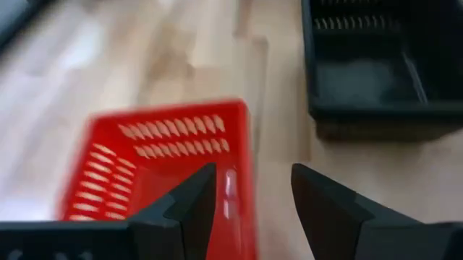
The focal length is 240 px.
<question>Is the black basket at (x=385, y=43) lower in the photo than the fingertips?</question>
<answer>no</answer>
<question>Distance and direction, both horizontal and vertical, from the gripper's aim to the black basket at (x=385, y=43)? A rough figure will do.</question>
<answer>6 inches right, 2 inches up</answer>
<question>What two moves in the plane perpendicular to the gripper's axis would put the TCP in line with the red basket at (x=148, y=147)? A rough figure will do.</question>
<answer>3 inches left, 1 inch down</answer>
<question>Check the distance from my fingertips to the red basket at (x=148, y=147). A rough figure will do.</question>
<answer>about 5 inches</answer>
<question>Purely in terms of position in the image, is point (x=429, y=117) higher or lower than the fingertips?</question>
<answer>higher</answer>
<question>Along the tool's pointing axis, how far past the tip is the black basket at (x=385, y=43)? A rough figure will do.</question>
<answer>about 7 inches</answer>
